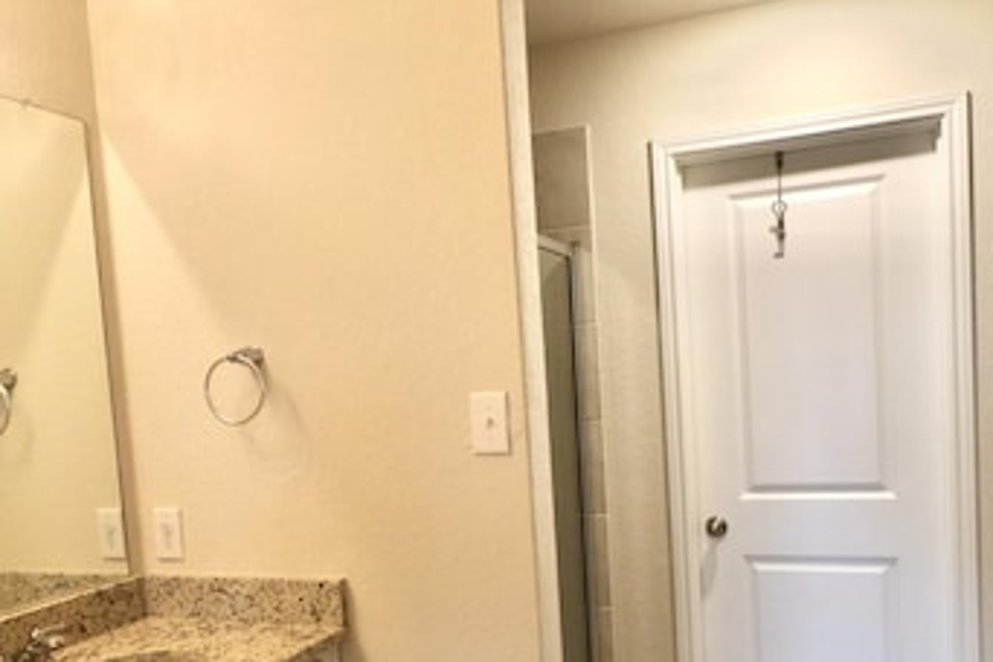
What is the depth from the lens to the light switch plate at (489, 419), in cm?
163.5
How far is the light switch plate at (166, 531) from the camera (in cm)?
192.5
